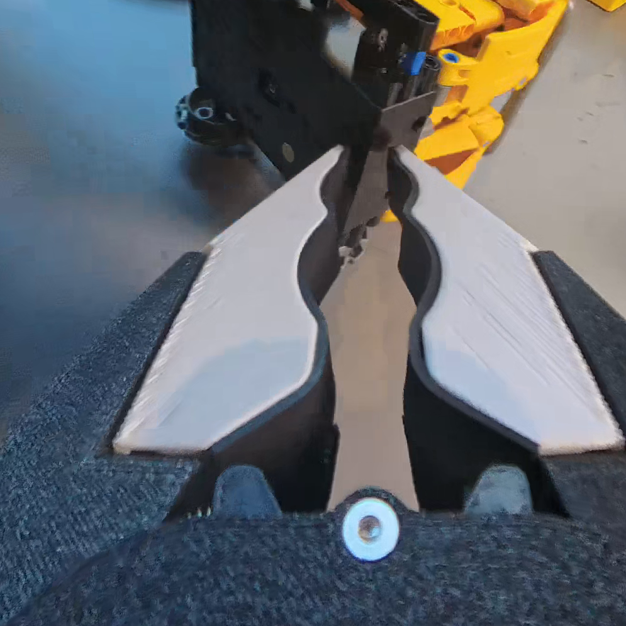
In this picture, how far from the camera is the surface at (304, 121)?
Options: 15.4 cm | 7.2 cm | 10.5 cm | 4.9 cm
15.4 cm
How far away does the surface at (550, 382) sit from the point where this was shot?
Options: 2.7 cm | 4.4 cm | 7.1 cm | 11.5 cm
7.1 cm
Which is farther from the spot the photo was taken from, the surface at (116, 29) or the surface at (416, 65)?
Options: the surface at (416, 65) | the surface at (116, 29)
the surface at (116, 29)
camera to the surface at (501, 231) distance pls
Options: 5.4 cm | 3.1 cm | 9.5 cm
9.5 cm
Along the viewing direction, how far away is the surface at (426, 213)?
Options: 19.3 cm | 10.2 cm
10.2 cm
